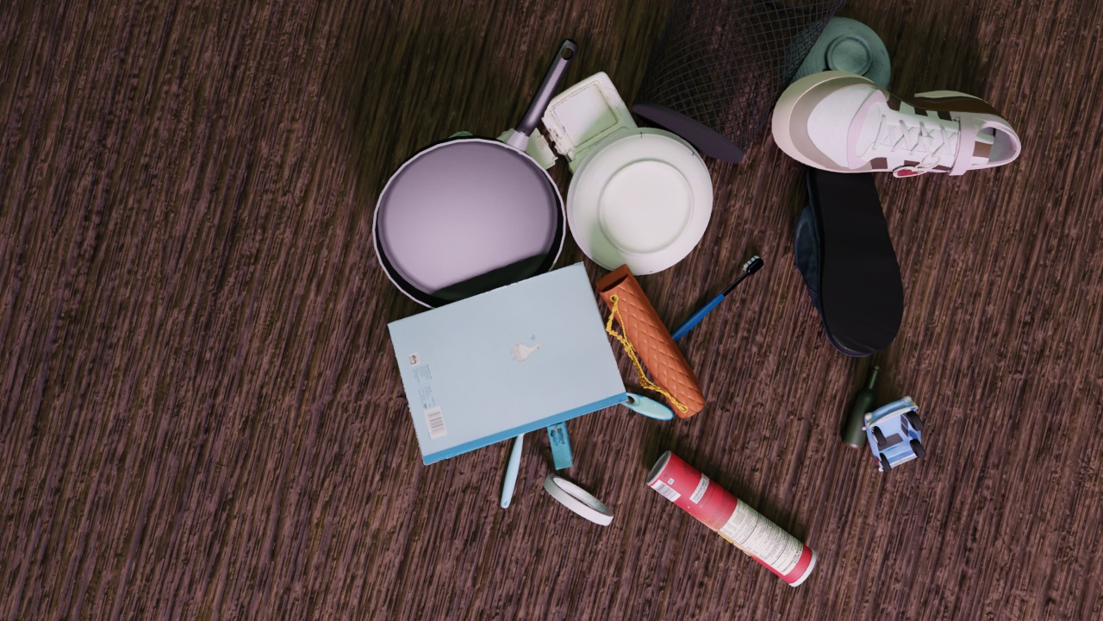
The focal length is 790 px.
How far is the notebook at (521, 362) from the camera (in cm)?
94.6
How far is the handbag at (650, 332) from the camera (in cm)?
93.0
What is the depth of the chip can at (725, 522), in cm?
96.9
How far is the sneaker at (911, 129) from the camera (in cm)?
89.6
